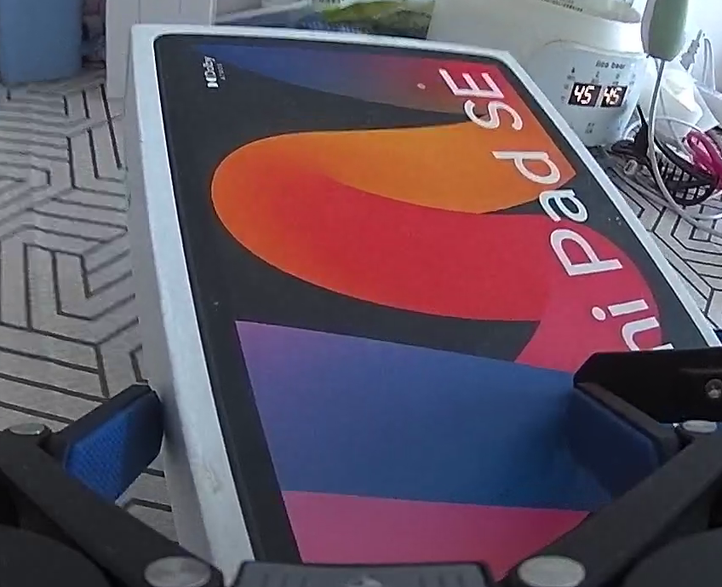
| shallower of the point at x=23, y=365 and the point at x=494, y=380 | the point at x=494, y=380 |
| camera depth of the point at x=444, y=21 | 0.43m |
| measured depth of the point at x=241, y=425 | 0.13m |
| lens-to-point at x=353, y=114 distance | 0.20m |
| depth at the point at x=14, y=285 | 0.26m |
| the point at x=500, y=526 depth estimate | 0.13m |
